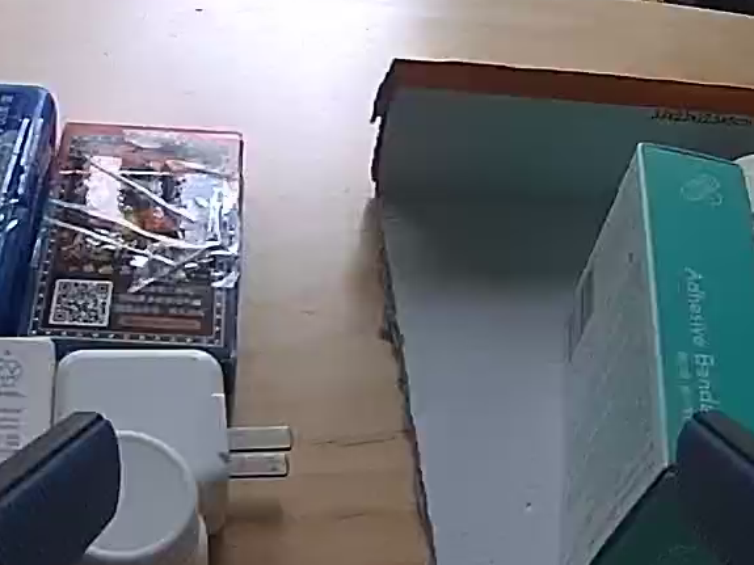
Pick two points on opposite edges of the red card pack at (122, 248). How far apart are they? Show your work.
True size ≈ 5.5 cm
Edge pixels: (45, 241), (241, 261)
Size in the image = sqrt((241 - 45)^2 + (261 - 241)^2) = 197 px
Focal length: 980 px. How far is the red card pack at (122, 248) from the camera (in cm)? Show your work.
Distance = focal length * true size / size in the image = 980 * 5.5 / 197 = 27.4 cm
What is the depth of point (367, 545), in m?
0.228
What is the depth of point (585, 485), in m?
0.225
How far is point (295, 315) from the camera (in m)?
0.278
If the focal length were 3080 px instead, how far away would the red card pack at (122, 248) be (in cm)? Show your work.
Distance = focal length * true size / size in the image = 3080 * 5.5 / 197 = 86.0 cm
